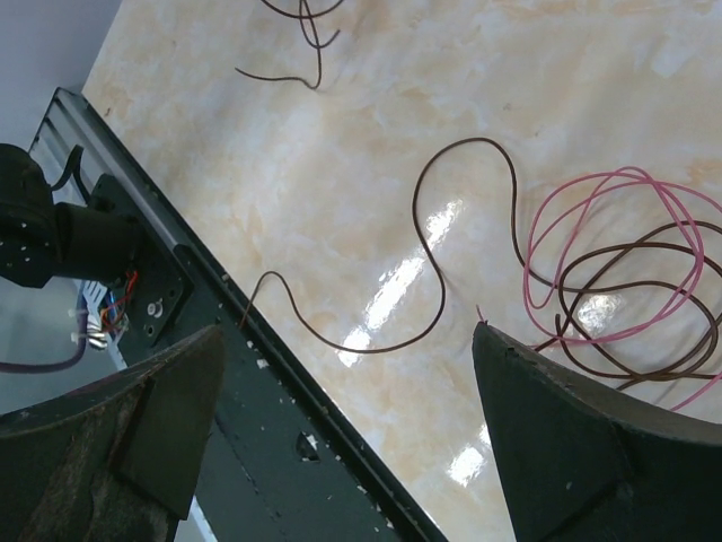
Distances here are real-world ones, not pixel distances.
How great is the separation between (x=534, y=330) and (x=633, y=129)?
0.104 m

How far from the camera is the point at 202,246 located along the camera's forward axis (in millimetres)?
363

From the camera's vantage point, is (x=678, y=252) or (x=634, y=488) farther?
(x=678, y=252)

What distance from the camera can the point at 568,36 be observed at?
22.3cm

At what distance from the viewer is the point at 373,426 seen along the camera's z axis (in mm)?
255

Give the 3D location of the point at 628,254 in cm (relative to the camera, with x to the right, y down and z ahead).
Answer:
(12.0, -0.9, 19.6)

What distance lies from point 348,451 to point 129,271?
0.257 metres

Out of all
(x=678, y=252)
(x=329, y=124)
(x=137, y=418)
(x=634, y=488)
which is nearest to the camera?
(x=634, y=488)

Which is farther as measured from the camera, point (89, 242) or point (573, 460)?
point (89, 242)

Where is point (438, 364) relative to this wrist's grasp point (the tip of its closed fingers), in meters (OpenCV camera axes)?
(0.045, 0.028, 0.090)

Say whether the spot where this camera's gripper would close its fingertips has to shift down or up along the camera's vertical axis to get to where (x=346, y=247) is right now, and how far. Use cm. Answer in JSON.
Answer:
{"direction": "up", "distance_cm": 3.7}

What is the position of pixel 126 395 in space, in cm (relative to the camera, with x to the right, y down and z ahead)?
(-4.6, 2.4, 8.6)

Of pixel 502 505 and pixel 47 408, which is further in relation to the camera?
pixel 502 505

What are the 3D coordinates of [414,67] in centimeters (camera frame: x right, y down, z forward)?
(3.3, -12.8, 27.2)

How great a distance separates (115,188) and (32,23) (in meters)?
0.260

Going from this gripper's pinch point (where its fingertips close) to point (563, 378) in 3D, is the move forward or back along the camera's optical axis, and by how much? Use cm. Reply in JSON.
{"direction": "back", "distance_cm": 5.1}

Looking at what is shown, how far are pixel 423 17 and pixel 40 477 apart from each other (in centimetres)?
29.6

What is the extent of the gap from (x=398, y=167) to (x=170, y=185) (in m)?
0.235

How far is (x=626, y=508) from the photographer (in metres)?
0.067

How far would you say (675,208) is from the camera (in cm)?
18.9

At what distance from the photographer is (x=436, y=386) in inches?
9.36

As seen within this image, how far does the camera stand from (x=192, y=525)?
0.319m

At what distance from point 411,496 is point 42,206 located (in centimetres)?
31.7

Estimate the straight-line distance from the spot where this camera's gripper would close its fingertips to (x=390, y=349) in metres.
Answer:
0.111

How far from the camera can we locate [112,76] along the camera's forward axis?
0.488 metres

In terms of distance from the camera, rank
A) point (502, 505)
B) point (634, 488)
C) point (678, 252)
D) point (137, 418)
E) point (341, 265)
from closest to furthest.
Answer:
point (634, 488)
point (137, 418)
point (678, 252)
point (502, 505)
point (341, 265)

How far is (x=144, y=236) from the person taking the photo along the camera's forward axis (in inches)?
15.35
